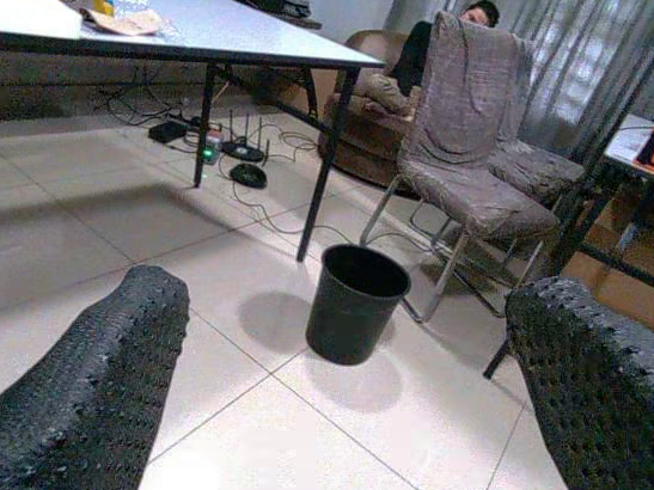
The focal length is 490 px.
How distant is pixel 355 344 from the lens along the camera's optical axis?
1247 millimetres

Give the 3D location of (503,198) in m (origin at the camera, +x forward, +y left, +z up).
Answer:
(1.488, -0.528, 0.138)

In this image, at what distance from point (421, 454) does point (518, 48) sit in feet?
4.720

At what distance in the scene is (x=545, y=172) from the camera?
1.908m

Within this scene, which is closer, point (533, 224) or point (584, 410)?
point (584, 410)

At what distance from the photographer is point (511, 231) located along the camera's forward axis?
55.58 inches

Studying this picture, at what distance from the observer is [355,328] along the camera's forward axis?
1208 millimetres

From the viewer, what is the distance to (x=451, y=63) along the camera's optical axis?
158.6 cm

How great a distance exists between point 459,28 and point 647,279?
937 millimetres

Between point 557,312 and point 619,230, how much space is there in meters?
1.319

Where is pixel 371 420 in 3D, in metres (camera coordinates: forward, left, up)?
(1.148, -0.101, -0.413)

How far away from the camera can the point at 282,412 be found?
43.18 inches

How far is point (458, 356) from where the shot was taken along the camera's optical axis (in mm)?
1441

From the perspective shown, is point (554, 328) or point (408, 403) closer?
point (554, 328)

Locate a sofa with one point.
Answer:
(361,136)

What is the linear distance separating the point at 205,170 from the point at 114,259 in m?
0.765

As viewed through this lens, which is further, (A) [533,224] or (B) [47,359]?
(A) [533,224]

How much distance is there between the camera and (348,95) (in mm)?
1370
